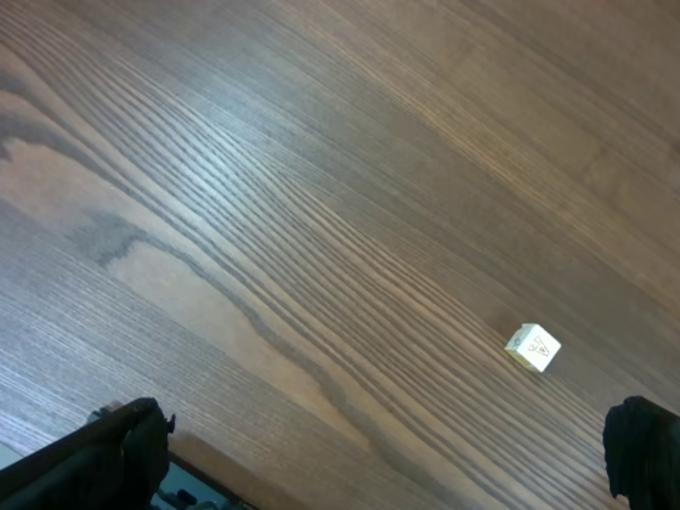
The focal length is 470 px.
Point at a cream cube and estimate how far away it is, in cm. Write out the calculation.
Pixel: (533, 345)
Edges: (516, 334), (550, 360)
Span in pixels = √((550 - 516)² + (360 - 334)²) = 43 px
Real span ≈ 3.5 cm
Depth = focal length · real span / span in pixels = 470 · 3.5 / 43 = 38.3 cm
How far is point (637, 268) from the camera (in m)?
0.457
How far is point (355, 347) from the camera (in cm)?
39.6
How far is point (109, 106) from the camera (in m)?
0.387
